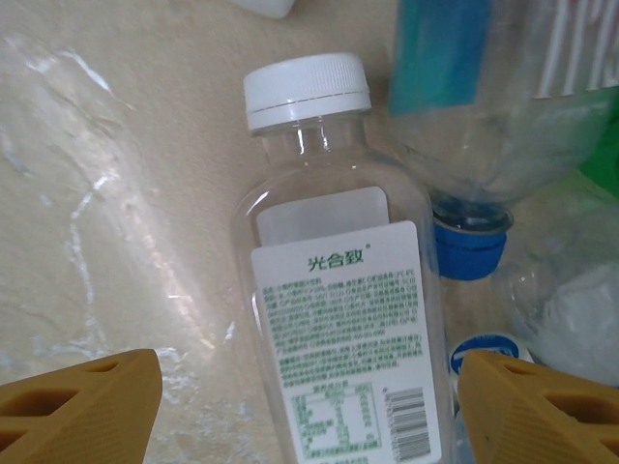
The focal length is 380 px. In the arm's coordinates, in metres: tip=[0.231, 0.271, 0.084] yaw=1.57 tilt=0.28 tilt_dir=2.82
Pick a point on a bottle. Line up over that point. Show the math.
Bottle: at (334, 239)
Going straight down, the gripper lands at: (301, 314)
Gap right in the image ≈ 0.010 m
Gap up in the image ≈ 0.026 m
Image right, in the arm's axes = (cos(yaw), sin(yaw)) = (cos(1.57), sin(1.57)) = (0.001, 1.000)
Image up, in the arm's axes = (-sin(yaw), cos(yaw)) = (-1.000, 0.001)
Move = gap right × image right + gap up × image up = 0.010 × (0.001, 1.000) + 0.026 × (-1.000, 0.001) = (-0.026, 0.010) m
Target = tip + move = (0.231, 0.271) + (-0.026, 0.010) = (0.205, 0.281) m
Distance to move = √((-0.026)² + 0.010²) = 0.028 m
Lined up already (within 0.02 m)? 0.028 ≥ 0.02, so no
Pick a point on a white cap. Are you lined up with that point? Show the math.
White cap: at (306, 87)
Going straight down, the gripper lands at: (301, 314)
Gap right in the image ≈ 0.001 m
Gap up in the image ≈ 0.070 m
Image right, in the arm's axes = (cos(yaw), sin(yaw)) = (cos(1.57), sin(1.57)) = (0.001, 1.000)
Image up, in the arm's axes = (-sin(yaw), cos(yaw)) = (-1.000, 0.001)
Move = gap right × image right + gap up × image up = 0.001 × (0.001, 1.000) + 0.070 × (-1.000, 0.001) = (-0.070, 0.001) m
Target = tip + move = (0.231, 0.271) + (-0.070, 0.001) = (0.161, 0.272) m
Distance to move = √((-0.070)² + 0.001²) = 0.070 m
Lined up (within 0.02 m)? 0.070 ≥ 0.02, so no
